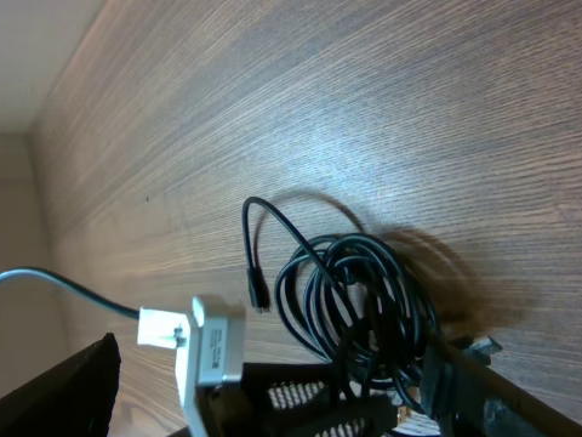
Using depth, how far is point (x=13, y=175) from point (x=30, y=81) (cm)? 30.4
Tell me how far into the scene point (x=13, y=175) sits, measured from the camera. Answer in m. 0.897
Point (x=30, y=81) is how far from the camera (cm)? 69.8
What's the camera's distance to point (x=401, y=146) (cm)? 26.0
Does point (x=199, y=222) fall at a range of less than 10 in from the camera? no
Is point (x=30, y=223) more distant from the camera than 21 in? yes
